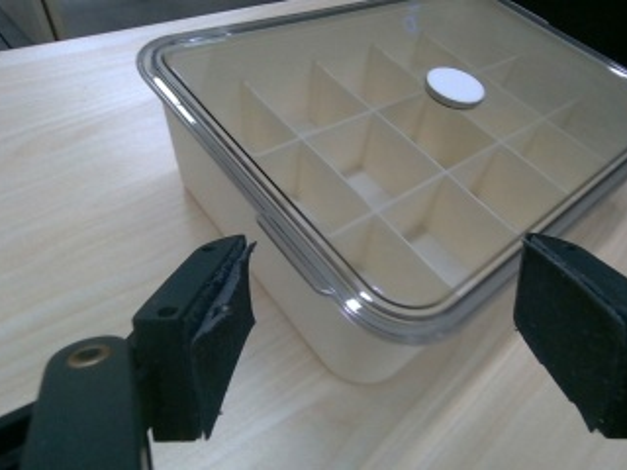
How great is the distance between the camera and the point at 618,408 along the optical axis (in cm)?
6.6

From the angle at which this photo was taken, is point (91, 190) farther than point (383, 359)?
Yes

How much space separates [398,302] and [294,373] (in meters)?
0.089

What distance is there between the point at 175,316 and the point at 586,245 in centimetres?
31.3

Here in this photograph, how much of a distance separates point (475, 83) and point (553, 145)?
3.71 inches

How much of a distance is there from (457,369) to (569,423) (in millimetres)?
64

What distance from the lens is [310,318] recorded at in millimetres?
196

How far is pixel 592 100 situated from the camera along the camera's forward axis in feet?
1.006

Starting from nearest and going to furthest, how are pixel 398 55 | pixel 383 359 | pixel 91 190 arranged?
1. pixel 383 359
2. pixel 91 190
3. pixel 398 55

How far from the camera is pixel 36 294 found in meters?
0.221

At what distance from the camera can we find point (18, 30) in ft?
4.437

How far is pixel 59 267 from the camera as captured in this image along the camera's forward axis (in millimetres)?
232

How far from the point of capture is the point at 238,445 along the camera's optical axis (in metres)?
0.190

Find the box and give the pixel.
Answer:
[222,177]

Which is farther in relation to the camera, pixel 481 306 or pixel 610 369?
pixel 481 306

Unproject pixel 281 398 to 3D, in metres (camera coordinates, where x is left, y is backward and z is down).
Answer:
(0.015, -0.204, 0.078)

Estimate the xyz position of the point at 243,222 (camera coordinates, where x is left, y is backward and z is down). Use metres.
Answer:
(0.034, -0.212, -0.006)

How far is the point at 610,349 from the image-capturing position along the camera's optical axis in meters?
0.066
